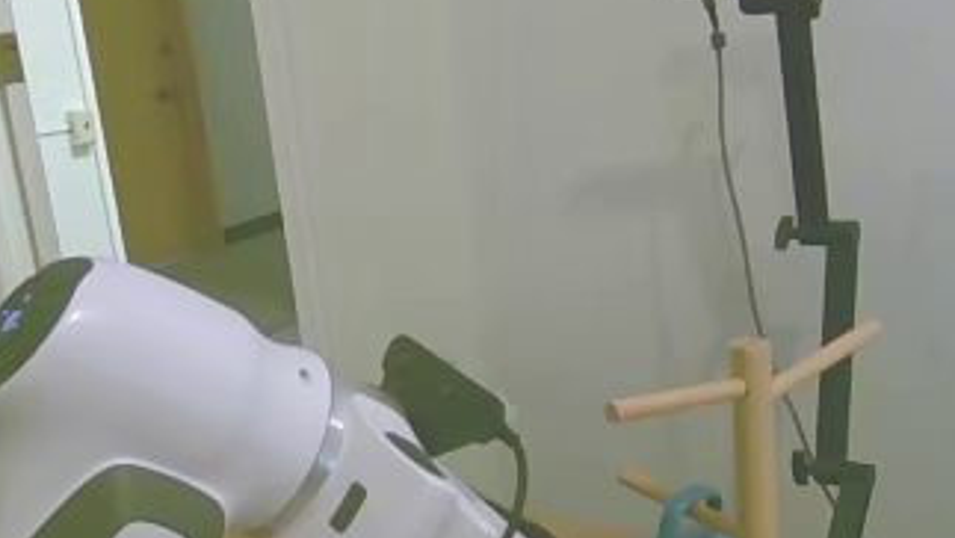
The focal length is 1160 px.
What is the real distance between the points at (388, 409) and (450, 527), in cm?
7.1
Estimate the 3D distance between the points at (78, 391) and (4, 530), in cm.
6.2
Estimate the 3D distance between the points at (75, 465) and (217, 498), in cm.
5.9
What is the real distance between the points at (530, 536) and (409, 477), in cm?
21.2
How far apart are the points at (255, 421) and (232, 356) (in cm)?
2.9
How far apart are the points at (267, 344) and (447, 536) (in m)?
0.11
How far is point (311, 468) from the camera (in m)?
0.50
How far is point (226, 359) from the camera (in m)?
0.48
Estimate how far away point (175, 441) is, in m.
0.47
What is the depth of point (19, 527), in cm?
45.2
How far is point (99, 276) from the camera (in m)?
0.46
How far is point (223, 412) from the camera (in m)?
0.47
